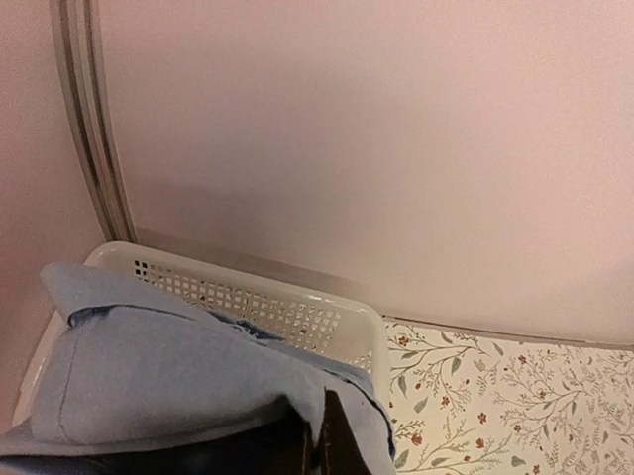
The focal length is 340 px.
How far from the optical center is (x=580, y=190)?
11.29 inches

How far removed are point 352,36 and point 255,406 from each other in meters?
0.240

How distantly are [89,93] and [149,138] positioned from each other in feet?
0.253

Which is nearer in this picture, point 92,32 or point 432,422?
point 92,32

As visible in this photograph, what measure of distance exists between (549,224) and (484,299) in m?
0.162

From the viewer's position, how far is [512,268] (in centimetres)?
39.1

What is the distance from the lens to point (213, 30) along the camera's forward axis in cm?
22.1

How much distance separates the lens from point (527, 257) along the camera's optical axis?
371 millimetres

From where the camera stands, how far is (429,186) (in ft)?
1.032

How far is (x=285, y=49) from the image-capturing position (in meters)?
0.232

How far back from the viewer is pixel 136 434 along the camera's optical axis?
3.29 inches

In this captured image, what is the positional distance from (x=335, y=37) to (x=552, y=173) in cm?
24.7

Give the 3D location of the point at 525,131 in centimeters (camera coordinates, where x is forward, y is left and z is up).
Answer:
(25.3, -19.0, 9.2)

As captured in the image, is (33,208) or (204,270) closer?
(33,208)

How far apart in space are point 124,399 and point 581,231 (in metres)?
0.462

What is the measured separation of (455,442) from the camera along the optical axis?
1.227ft

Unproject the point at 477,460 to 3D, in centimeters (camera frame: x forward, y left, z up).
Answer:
(35.9, -22.9, -31.8)

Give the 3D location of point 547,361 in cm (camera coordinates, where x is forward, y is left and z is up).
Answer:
(48.5, -42.7, -23.5)

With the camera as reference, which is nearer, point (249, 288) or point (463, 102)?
point (463, 102)

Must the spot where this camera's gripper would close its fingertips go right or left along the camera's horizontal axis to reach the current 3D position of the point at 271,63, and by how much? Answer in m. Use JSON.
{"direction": "left", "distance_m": 0.033}

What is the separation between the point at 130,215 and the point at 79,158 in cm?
11.5

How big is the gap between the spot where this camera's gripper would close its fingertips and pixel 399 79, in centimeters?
23.6

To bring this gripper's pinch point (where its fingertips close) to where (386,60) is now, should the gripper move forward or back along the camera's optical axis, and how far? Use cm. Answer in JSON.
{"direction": "forward", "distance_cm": 13.7}

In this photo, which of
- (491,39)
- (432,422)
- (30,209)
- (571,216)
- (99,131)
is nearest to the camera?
(491,39)

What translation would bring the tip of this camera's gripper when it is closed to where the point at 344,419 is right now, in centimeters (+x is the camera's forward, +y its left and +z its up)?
(-1.9, -0.7, 0.6)

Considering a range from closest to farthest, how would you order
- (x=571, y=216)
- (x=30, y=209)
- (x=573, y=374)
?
(x=30, y=209) < (x=571, y=216) < (x=573, y=374)

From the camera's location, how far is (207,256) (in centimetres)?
43.2
